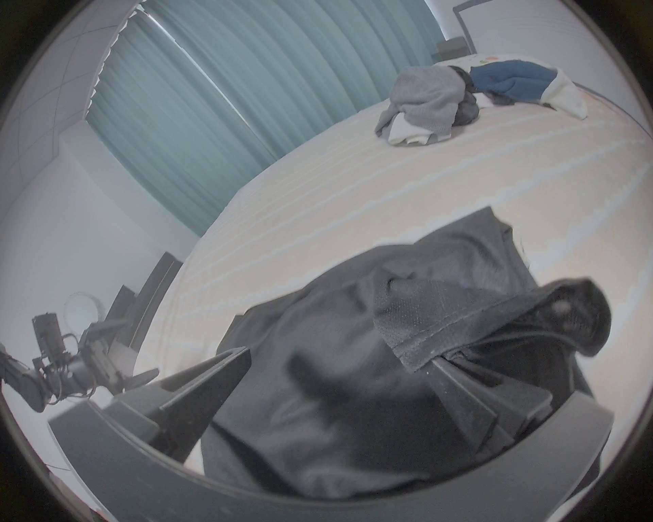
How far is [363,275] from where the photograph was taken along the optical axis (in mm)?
141

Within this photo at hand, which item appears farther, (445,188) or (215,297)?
(215,297)

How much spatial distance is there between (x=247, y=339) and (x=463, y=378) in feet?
0.581

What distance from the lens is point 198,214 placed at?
187.2 cm

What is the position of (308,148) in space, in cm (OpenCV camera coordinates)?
(-8.4, -56.0, 78.2)

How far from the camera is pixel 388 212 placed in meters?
0.197

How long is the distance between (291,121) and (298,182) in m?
1.153

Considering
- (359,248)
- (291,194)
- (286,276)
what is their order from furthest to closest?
(291,194)
(286,276)
(359,248)

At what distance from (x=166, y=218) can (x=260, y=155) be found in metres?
1.577

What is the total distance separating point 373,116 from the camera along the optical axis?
580 millimetres

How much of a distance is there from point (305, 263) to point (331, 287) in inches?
3.25

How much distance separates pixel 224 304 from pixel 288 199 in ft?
0.910

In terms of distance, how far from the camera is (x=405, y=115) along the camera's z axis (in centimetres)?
24.5

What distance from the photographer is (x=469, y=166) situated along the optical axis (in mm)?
167

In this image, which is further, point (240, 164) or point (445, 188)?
point (240, 164)

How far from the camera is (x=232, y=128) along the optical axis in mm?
1166

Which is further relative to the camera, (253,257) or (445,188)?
(253,257)

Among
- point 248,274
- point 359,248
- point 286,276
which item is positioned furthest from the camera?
point 248,274

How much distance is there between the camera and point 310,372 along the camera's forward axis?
11.4cm

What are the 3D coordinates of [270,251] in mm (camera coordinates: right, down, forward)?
(-97, -17, 298)

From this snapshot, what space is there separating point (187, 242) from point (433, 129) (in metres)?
2.696

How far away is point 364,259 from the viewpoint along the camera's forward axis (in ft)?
0.505

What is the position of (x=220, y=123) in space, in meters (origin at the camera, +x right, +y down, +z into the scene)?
(-0.902, -1.179, 1.115)
